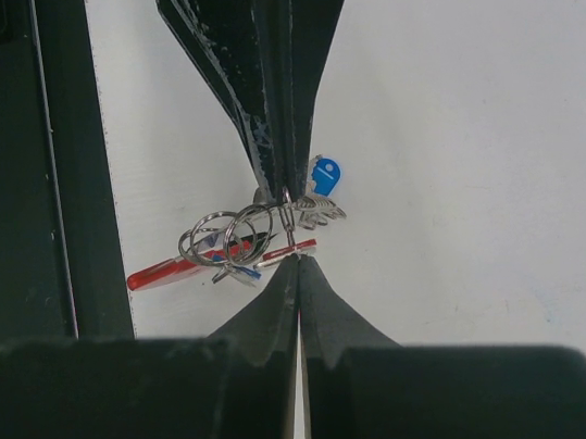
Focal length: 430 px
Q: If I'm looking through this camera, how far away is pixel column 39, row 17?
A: 30.5 cm
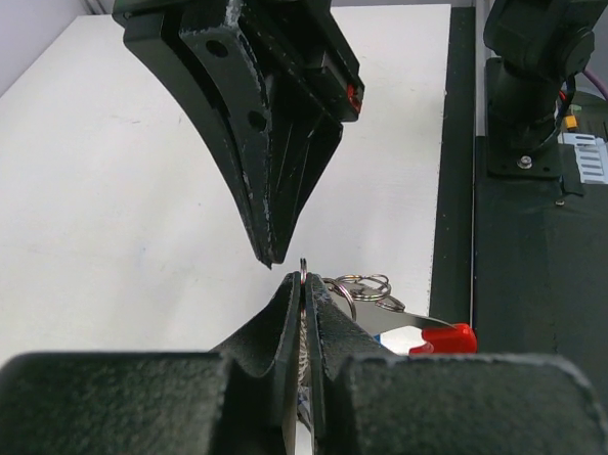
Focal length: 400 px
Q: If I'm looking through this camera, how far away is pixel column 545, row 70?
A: 36.0 cm
